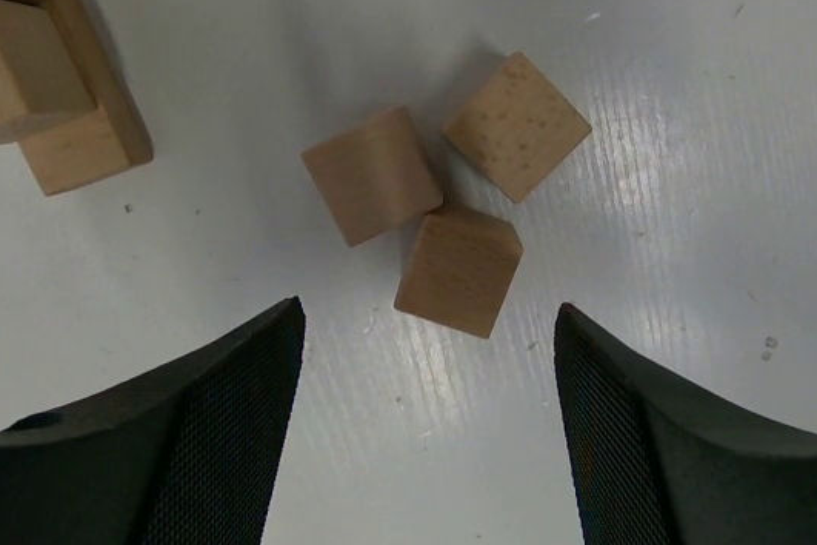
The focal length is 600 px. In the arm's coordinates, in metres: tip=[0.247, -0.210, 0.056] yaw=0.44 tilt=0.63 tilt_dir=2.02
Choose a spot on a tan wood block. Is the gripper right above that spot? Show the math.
Tan wood block: at (23, 86)
Going straight down, the gripper lands at: (431, 284)
Gap right in the image ≈ -0.101 m
Gap up in the image ≈ 0.054 m
Image right, in the arm's axes = (cos(yaw), sin(yaw)) = (cos(0.44), sin(0.44)) = (0.905, 0.426)
Image up, in the arm's axes = (-sin(yaw), cos(yaw)) = (-0.426, 0.905)
Move = gap right * image right + gap up * image up = -0.101 * (0.905, 0.426) + 0.054 * (-0.426, 0.905) = (-0.114, 0.006) m
Target = tip + move = (0.247, -0.210) + (-0.114, 0.006) = (0.133, -0.204) m
Length of the move = sqrt((-0.114)^2 + 0.006^2) = 0.114 m
Lined up (within 0.02 m)? 0.114 >= 0.02, so no
